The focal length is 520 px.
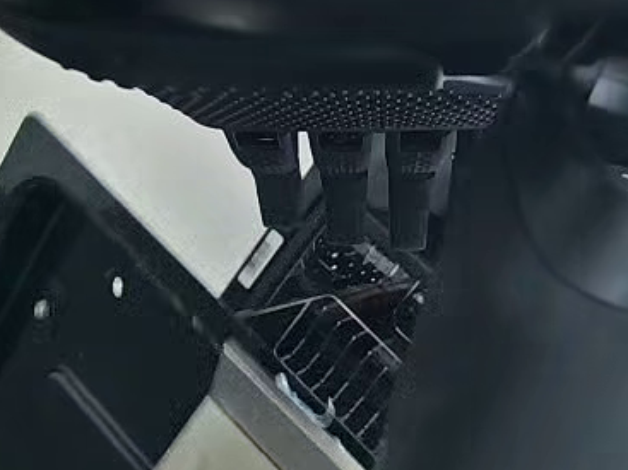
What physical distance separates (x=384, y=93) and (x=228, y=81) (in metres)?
0.02

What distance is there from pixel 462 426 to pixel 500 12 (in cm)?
5.6

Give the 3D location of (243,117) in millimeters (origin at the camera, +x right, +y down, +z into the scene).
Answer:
(-12, -20, 90)

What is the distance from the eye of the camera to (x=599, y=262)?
57 mm

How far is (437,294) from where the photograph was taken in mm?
75

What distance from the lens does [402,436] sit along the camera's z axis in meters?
0.09

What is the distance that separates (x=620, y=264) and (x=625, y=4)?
0.03 metres

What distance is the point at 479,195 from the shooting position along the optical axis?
0.210 feet

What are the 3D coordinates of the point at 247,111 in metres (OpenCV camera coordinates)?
(-0.011, -0.020, 0.088)

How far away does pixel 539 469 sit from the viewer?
70 mm

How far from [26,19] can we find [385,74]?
3.9cm

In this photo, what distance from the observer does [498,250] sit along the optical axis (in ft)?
0.21

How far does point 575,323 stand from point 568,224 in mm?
13

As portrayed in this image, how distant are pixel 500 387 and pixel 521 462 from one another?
0.042ft

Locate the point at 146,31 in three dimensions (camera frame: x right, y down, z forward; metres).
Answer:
(-0.017, -0.021, 0.057)

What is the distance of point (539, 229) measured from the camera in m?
0.06

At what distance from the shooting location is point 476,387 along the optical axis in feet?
0.23

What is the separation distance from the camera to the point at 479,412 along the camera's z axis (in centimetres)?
7.1
